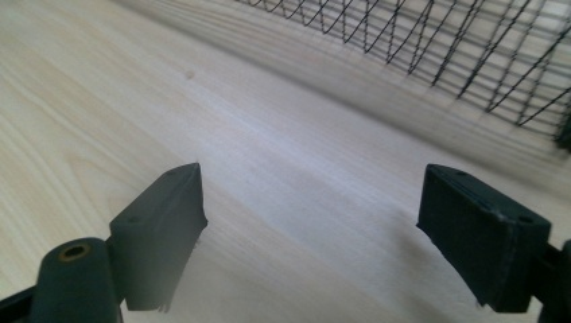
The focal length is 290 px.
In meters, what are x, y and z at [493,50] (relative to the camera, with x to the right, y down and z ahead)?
(0.098, -0.052, 0.137)

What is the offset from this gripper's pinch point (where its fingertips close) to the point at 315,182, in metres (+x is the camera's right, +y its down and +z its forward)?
(0.005, 0.003, 0.023)

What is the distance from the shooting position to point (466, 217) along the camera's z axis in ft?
0.247

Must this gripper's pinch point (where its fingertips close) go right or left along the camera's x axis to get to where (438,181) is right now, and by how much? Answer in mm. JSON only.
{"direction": "right", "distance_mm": 36}

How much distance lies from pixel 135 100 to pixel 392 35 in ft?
0.493

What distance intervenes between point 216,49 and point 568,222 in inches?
7.48

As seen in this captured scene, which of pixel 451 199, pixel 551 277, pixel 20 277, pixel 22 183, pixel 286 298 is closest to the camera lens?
pixel 551 277

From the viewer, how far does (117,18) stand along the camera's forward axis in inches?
8.23

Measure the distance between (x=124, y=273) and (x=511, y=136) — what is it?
6.07 inches

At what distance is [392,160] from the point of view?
13.3 cm

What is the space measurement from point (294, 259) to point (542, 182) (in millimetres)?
107

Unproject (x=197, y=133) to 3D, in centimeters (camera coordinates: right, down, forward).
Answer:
(-4.7, -1.5, 15.7)

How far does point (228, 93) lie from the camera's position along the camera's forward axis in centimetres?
16.4

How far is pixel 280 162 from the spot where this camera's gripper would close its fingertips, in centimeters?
3.2

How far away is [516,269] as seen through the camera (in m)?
0.064

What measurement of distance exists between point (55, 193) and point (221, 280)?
0.107 m

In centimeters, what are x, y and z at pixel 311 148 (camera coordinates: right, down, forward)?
(1.3, -0.6, 14.2)

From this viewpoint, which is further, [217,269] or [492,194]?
[217,269]

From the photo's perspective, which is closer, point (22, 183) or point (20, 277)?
point (20, 277)

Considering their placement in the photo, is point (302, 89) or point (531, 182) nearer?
point (531, 182)

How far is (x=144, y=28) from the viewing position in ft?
0.654

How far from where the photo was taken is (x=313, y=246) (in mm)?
124

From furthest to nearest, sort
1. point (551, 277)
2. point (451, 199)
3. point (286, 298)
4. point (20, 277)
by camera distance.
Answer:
point (20, 277)
point (286, 298)
point (451, 199)
point (551, 277)

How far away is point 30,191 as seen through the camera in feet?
0.524

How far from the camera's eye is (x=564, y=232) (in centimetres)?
11.1

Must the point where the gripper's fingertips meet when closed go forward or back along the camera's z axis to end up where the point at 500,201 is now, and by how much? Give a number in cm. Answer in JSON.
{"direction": "back", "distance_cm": 4.1}

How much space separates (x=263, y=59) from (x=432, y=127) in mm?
98
